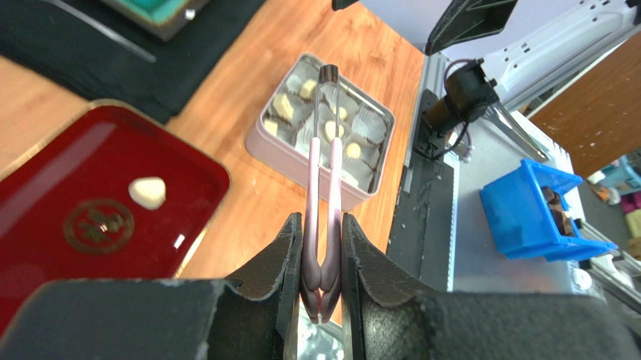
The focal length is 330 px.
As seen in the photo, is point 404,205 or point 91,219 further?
point 404,205

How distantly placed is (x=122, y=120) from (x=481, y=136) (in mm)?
716

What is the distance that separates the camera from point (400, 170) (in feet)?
1.86

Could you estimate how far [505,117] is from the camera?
0.83 meters

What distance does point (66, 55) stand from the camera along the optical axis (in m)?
0.35

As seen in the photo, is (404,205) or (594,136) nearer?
(404,205)

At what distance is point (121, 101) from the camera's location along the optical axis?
361 mm

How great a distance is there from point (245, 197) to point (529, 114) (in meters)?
2.57

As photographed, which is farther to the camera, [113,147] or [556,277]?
[556,277]

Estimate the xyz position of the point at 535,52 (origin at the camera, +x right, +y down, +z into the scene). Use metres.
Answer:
(0.333, -0.208, 0.509)

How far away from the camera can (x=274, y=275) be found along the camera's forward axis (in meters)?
0.08

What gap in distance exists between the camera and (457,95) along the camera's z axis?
0.57 meters

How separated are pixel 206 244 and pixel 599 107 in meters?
2.67

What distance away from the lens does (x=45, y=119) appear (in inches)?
12.78

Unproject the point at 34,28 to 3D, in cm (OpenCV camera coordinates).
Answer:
(-31.5, -16.9, 35.0)

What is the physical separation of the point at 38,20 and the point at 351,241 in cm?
45.5

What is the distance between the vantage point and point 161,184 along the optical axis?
1.101 ft

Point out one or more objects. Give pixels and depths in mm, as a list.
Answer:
- blue bin (534, 210): 541 mm
